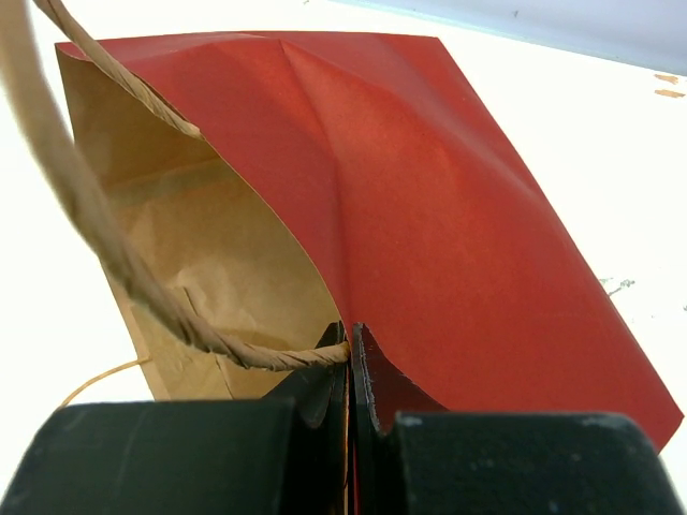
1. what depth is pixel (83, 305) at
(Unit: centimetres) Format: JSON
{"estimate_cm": 36.5}
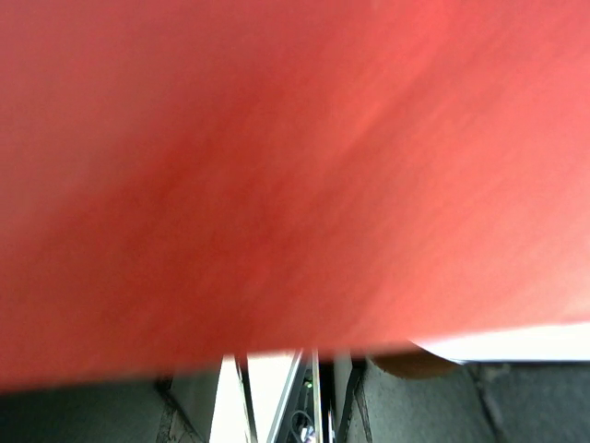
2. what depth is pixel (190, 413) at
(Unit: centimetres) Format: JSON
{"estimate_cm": 8.8}
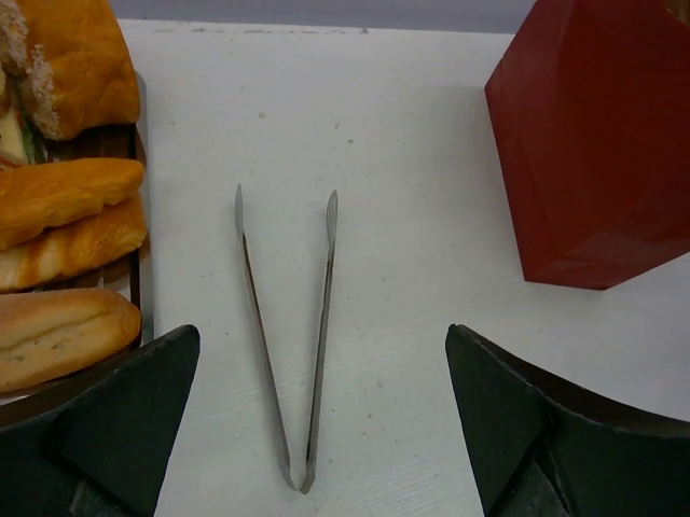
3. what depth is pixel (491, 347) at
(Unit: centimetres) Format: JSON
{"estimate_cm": 12.2}
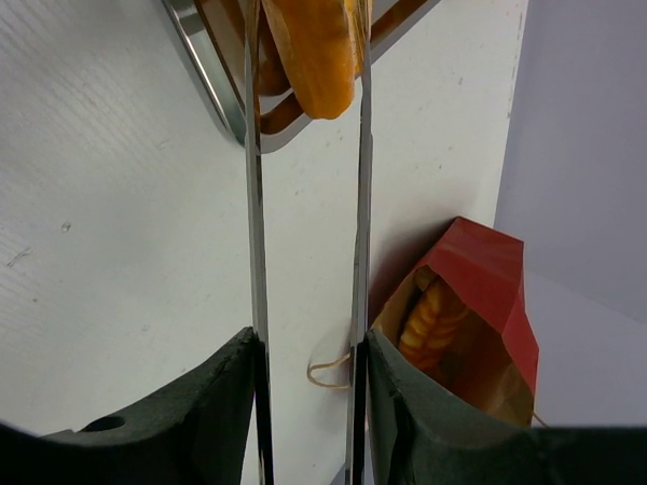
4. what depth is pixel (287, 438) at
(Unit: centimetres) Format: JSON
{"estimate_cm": 55.5}
